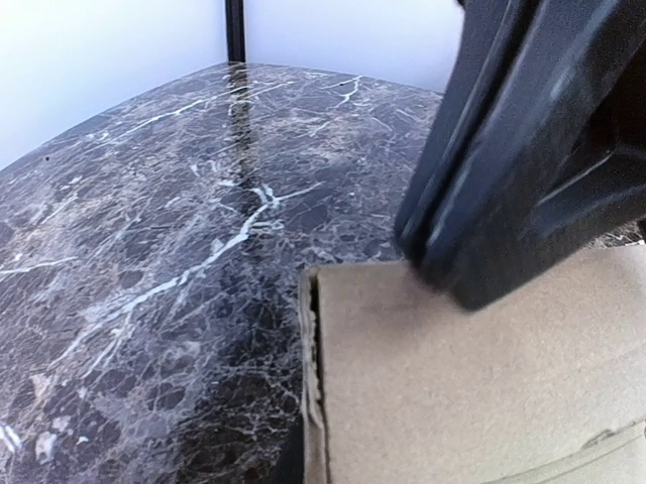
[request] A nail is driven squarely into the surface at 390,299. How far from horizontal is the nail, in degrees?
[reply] 85
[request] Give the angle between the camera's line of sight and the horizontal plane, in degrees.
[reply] 42
